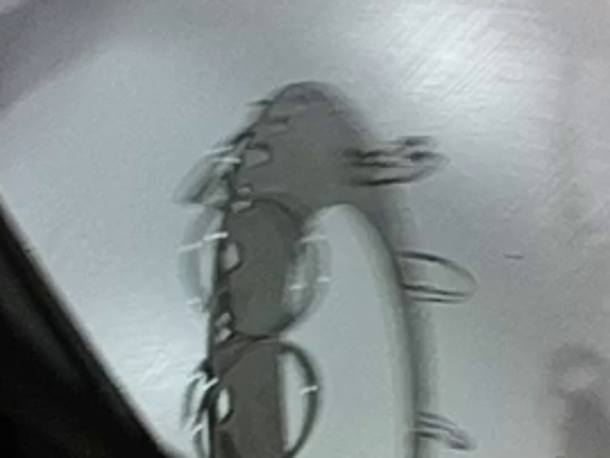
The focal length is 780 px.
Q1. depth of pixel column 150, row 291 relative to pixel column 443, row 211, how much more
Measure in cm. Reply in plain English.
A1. Pixel column 150, row 291 is more remote from the camera than pixel column 443, row 211 by 7.1 cm.

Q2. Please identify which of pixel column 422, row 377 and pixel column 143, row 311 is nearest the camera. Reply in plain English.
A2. Of pixel column 422, row 377 and pixel column 143, row 311, the lower depth value goes to pixel column 422, row 377.

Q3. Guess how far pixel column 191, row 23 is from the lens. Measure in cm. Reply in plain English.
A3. From the viewpoint of this photo, pixel column 191, row 23 is 44.8 cm away.

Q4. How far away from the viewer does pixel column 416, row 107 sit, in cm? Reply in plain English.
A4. Pixel column 416, row 107 lies at roughly 37.3 cm from the camera.

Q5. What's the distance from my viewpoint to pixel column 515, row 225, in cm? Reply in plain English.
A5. The range from the camera to pixel column 515, row 225 is 34.2 cm.

